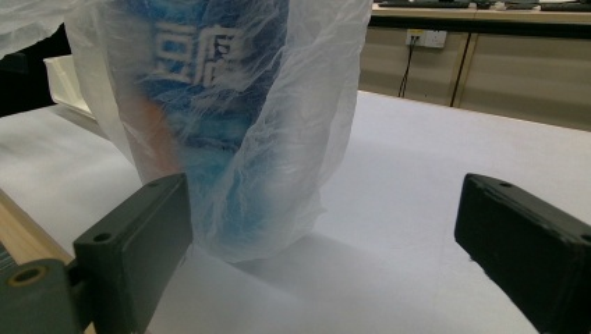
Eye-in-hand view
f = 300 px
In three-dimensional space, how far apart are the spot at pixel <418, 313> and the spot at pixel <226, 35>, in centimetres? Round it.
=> 21cm
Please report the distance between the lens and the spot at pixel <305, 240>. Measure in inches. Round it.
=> 10in
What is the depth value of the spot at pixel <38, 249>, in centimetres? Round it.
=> 26cm
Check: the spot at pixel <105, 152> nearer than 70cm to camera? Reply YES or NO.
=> YES
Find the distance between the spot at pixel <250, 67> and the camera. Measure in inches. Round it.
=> 7in
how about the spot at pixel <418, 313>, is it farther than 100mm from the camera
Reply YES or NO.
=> YES
